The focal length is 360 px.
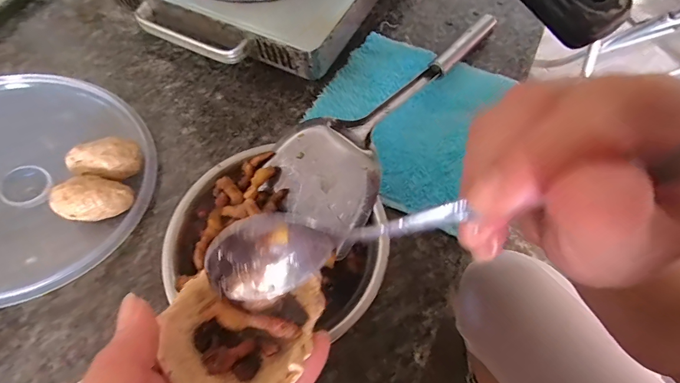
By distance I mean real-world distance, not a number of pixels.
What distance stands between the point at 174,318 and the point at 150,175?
0.637 ft

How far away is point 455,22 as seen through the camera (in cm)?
39.0

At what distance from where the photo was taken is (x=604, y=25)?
150mm

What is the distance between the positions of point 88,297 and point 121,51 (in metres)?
0.274

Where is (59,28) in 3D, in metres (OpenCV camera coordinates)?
(-0.334, -0.194, 0.417)

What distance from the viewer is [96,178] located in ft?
0.964

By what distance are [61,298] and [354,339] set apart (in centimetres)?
23.2

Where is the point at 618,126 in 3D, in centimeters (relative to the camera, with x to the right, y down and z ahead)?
(7.0, -1.6, 9.2)

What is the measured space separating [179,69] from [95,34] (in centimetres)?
13.1

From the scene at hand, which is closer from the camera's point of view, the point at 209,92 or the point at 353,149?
the point at 353,149

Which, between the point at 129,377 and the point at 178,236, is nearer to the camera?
the point at 129,377

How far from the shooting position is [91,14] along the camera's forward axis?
1.405 ft

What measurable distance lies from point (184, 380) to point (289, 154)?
0.156 metres

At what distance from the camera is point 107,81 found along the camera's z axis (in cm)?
37.6

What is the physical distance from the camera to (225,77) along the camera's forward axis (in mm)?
372

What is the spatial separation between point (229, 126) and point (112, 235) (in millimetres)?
138

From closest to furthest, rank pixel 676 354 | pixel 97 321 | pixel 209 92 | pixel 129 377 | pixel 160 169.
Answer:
pixel 129 377 < pixel 676 354 < pixel 97 321 < pixel 160 169 < pixel 209 92

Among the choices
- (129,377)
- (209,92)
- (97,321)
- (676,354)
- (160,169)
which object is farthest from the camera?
(209,92)

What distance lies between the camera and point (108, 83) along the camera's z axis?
14.75 inches

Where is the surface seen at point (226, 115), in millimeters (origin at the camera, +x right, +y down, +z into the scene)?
(-112, -75, 351)

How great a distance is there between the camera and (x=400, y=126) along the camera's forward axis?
0.325 metres

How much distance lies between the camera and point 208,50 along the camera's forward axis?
1.093 feet

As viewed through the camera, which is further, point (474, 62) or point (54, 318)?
point (474, 62)
